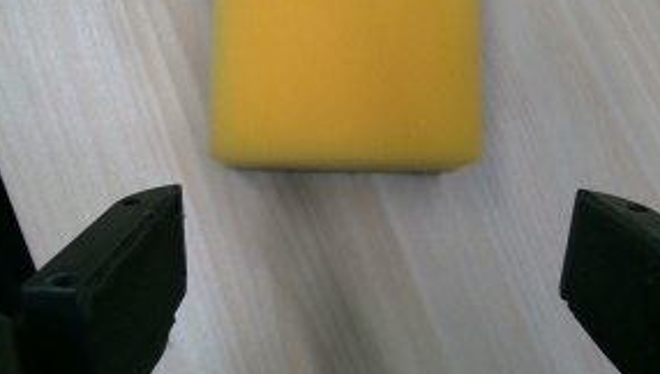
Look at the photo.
<question>So how far away from us is the point at [204, 146] in this picture (centimetres)? Use a full sentence.</question>
<answer>The point at [204, 146] is at a depth of 15.8 centimetres.</answer>
<question>Could you estimate how far the point at [308, 15] is from the camera (centimetres)? Use a full sentence.</question>
<answer>Along the camera's viewing axis, the point at [308, 15] is 12.3 centimetres out.</answer>
<question>I'd like the distance from the camera to the point at [520, 61]. Answer in centimetres. Use a full sentence.</question>
<answer>The distance between the lens and the point at [520, 61] is 16.5 centimetres.</answer>
<question>please estimate depth for the point at [63, 287]
Answer in centimetres. Use a full sentence.</question>
<answer>The estimated depth of the point at [63, 287] from the camera is 6.3 centimetres.</answer>
<question>I want to know how far the point at [409, 225] is from the camera. Answer in centimetres. Use a full sentence.</question>
<answer>The point at [409, 225] lies at roughly 16.1 centimetres from the camera.</answer>
